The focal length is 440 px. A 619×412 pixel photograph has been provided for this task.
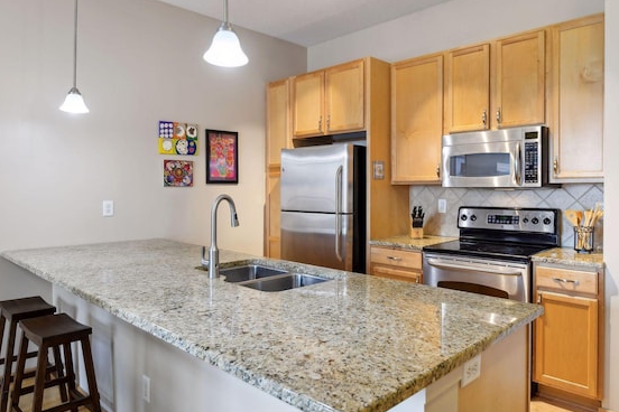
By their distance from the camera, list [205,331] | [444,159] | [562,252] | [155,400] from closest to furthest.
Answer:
[205,331]
[155,400]
[562,252]
[444,159]

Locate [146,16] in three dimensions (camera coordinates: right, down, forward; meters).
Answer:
(-1.25, -1.46, 3.40)

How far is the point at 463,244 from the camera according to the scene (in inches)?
122

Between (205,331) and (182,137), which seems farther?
(182,137)

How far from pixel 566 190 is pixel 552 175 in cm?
29

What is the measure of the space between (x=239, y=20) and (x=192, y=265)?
8.20 feet

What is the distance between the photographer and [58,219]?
3.03m

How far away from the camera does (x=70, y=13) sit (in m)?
3.03

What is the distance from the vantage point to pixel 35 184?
9.61 ft

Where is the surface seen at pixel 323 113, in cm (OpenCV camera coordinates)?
(12, -79, 373)

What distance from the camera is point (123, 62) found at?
329 centimetres

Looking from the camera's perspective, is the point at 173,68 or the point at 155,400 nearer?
the point at 155,400

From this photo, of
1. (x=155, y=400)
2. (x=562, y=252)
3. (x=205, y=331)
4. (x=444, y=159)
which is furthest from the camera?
(x=444, y=159)

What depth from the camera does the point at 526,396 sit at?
61.5 inches

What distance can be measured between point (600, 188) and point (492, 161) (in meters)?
0.66

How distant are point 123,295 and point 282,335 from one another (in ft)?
2.49

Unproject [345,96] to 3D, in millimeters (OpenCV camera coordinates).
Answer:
(297, -887, 3550)

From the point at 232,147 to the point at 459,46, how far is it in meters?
2.07

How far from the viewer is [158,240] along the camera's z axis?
3395 millimetres

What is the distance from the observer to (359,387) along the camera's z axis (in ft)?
2.85

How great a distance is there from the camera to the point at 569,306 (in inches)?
94.6

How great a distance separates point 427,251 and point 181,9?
2730 mm

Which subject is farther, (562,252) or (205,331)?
(562,252)
